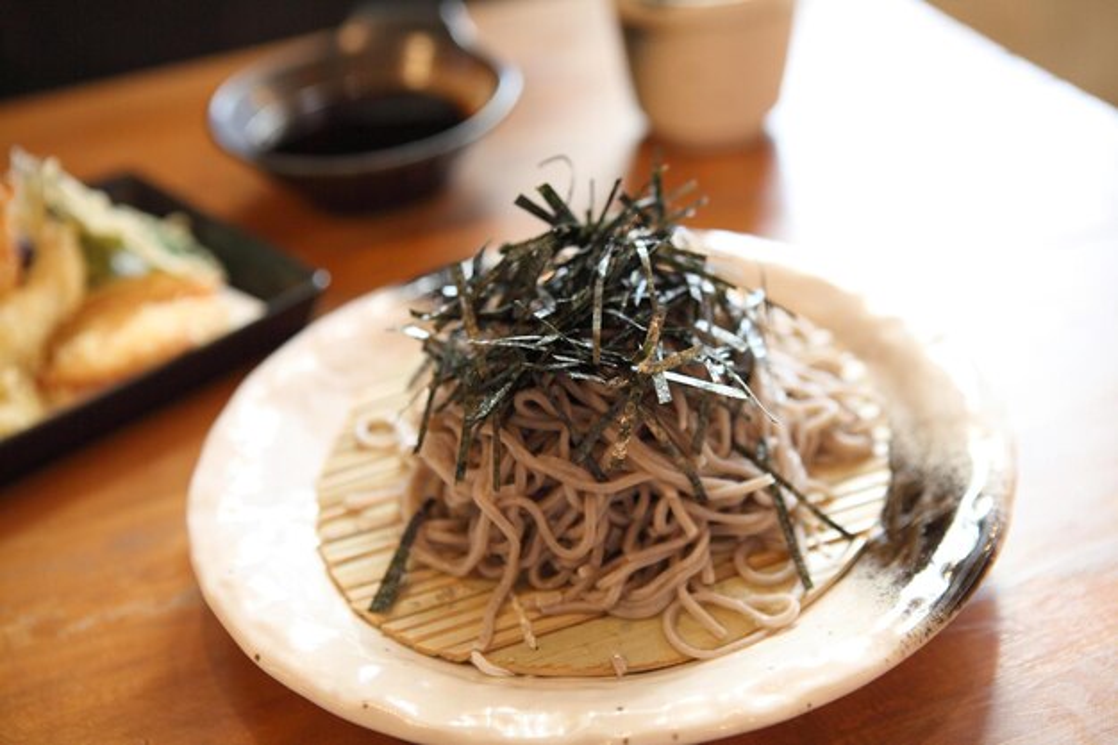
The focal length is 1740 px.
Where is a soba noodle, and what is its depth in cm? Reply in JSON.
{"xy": [642, 495], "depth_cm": 50.1}
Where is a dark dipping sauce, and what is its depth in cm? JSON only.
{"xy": [370, 124], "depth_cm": 71.7}
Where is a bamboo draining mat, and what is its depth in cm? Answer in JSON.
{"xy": [463, 599], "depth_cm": 49.7}
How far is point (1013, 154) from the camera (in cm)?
68.1
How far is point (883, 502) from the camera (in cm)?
50.3
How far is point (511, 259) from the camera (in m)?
0.52
